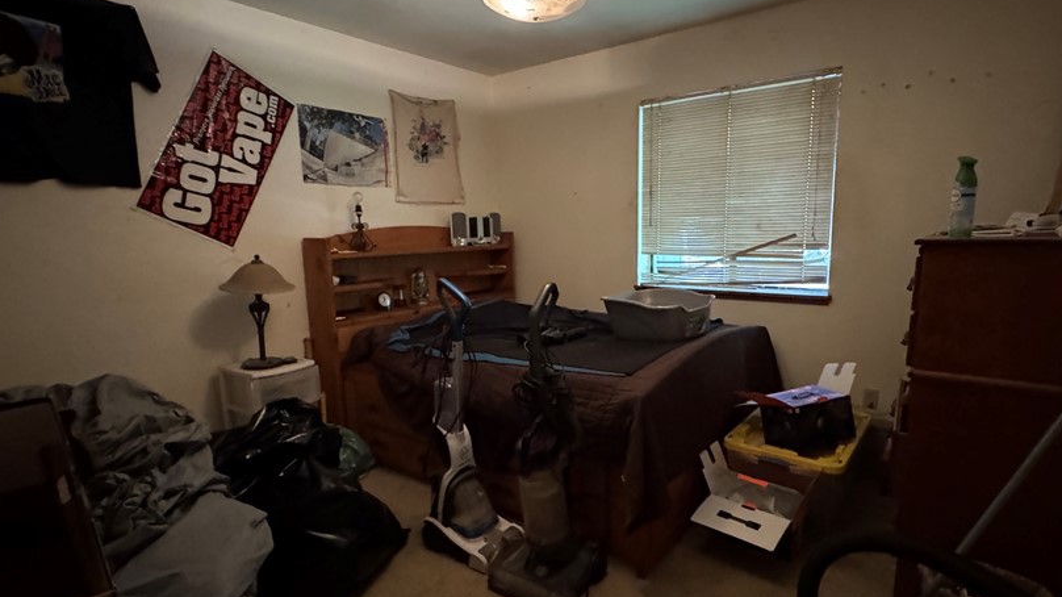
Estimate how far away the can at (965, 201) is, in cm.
161.3
